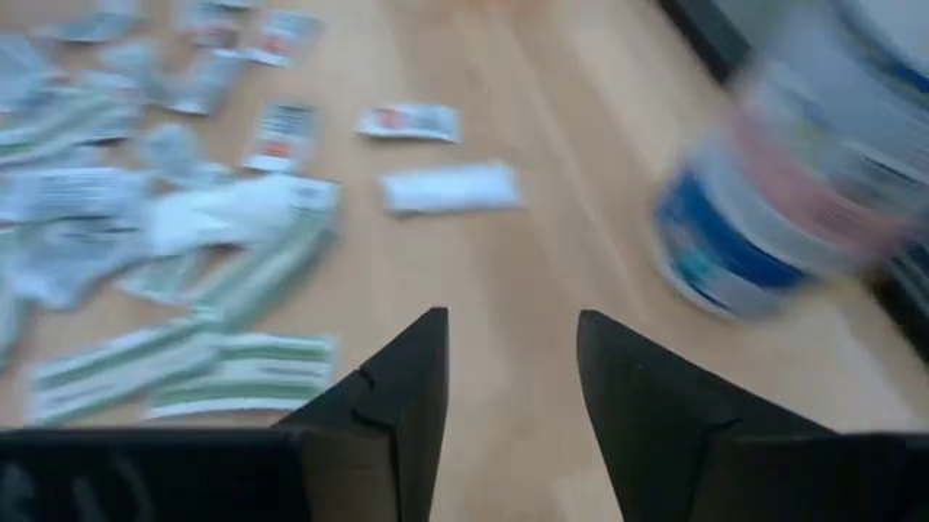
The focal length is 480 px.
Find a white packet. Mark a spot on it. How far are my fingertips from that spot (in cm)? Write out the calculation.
Where the fingertips would meet: at (509, 344), depth ~ 10.9 cm
White packet: at (285, 132), depth ~ 31.5 cm
Forward = object depth - fingertip depth = 31.5 - 10.9 = 20.6 cm
Right of the fingertips ~ -12.9 cm
Down from the fingertips ~ -10.5 cm
Distance = sqrt(forward**2 + right**2 + down**2) = sqrt(20.6**2 + (-12.9)**2 + (-10.5)**2) = 26.5 cm
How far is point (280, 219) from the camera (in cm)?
27.7
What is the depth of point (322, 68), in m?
0.352
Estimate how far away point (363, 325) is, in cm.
25.7
